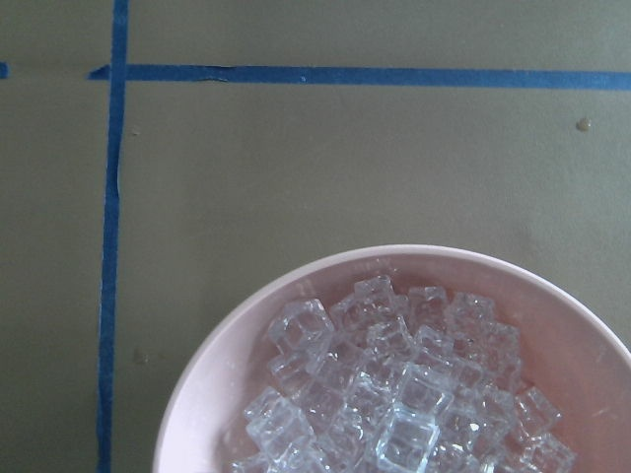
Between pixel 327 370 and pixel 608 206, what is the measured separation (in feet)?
0.607

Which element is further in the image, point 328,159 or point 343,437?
point 328,159

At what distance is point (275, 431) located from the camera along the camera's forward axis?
0.231m

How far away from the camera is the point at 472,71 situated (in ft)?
0.864

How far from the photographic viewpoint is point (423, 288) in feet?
0.744

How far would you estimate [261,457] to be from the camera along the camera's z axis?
0.759 feet

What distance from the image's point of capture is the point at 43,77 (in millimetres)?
282

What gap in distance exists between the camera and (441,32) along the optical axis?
26.4cm

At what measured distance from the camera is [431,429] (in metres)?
0.222

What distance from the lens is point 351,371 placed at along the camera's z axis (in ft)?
0.756

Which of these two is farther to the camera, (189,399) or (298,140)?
(298,140)

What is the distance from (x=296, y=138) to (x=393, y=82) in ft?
0.216

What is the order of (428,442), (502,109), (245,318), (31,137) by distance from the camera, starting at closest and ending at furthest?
(245,318) < (428,442) < (502,109) < (31,137)

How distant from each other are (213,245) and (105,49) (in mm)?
138

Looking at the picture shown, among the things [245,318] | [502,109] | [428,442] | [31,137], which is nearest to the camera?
[245,318]

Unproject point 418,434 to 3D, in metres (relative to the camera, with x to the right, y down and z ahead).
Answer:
(0.049, 0.097, 0.221)

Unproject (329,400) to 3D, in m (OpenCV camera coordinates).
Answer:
(0.007, 0.084, 0.230)

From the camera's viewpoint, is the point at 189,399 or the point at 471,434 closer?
the point at 189,399

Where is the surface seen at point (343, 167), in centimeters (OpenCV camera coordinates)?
(1.6, -4.0, 27.1)

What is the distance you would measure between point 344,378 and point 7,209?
0.770 ft

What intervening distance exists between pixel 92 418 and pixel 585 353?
282 millimetres

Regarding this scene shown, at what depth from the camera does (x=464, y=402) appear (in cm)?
22.6
